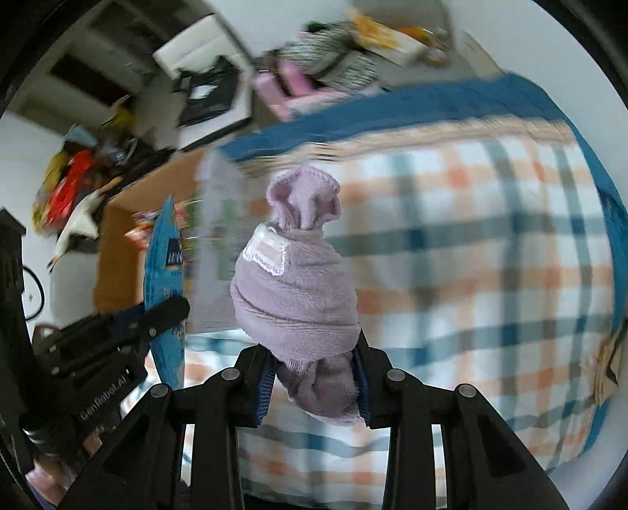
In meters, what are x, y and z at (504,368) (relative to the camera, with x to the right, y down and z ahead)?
(0.252, 0.135, 0.221)

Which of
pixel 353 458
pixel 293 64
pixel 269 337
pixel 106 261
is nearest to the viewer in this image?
pixel 269 337

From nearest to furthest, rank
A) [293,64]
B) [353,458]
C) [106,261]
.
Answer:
1. [353,458]
2. [106,261]
3. [293,64]

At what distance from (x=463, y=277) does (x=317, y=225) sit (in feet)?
0.784

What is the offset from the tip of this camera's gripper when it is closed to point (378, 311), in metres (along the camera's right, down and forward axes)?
(0.078, 0.017, 0.150)

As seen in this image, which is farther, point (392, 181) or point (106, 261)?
point (106, 261)

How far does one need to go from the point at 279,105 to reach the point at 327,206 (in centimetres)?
103.6

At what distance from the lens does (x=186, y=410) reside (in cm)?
6.0

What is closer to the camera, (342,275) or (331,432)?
(342,275)

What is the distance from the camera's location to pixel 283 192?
3.31 inches

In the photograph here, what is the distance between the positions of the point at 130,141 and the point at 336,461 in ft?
8.506

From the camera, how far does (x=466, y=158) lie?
0.817 ft

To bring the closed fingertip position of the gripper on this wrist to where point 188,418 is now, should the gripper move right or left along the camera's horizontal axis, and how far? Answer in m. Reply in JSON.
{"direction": "left", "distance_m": 0.042}

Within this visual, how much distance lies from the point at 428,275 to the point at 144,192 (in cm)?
50.1

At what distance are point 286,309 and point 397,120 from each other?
1.141ft

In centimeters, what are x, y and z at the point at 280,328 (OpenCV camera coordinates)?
(-1.1, 2.1, 8.1)

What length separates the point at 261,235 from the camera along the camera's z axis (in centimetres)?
8.5

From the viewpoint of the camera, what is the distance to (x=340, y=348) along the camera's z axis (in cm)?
8.4

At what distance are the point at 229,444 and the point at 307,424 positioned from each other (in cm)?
29.7

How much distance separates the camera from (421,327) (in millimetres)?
257

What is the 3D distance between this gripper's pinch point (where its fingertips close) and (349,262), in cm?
18.2

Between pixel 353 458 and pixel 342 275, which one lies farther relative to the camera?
pixel 353 458

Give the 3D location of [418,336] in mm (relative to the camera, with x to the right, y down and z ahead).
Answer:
(125, 82, 257)

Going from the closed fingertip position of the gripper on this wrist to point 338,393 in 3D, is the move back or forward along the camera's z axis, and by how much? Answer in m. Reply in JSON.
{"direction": "back", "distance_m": 0.043}

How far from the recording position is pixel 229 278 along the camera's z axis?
0.307m

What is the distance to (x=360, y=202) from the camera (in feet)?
1.002

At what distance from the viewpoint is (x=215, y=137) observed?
922 millimetres
